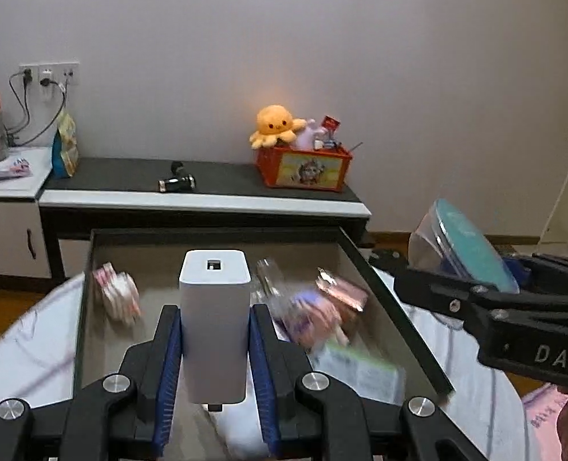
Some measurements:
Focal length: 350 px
Prompt: Report the point-to-point distance between the white charger near column 215, row 324 and the point at column 162, row 28. (Unit: centimetres) Round it. Write numbers in words.
Response: One hundred twenty-eight centimetres

Prompt: Report the point-to-point distance between the point at column 395, row 49 and the point at column 209, row 325. (Unit: centimetres) Round it. Write numbers in words.
Response: One hundred sixty-one centimetres

Prompt: Report the point-to-point distance between the point at column 42, row 36 and the point at column 168, row 189. (Unit: centimetres) Round it. Write numbers in words.
Response: Seventy-seven centimetres

Prompt: Report the point-to-point distance between the point at column 300, row 8 and the point at column 385, row 255. (Unit: centimetres) Round it. Write numbers in words.
Response: One hundred twenty-six centimetres

Prompt: Which is farther away in this picture, the point at column 395, row 49 or the white charger near column 215, row 324?
Response: The point at column 395, row 49

Prompt: Say the depth of the point at column 42, row 36. (Unit: centimetres) Round it. Write numbers in words.
Response: Ninety-two centimetres

Prompt: From the camera's point of view, is the point at column 168, row 189 or the point at column 209, row 325 farther away?
Response: The point at column 168, row 189

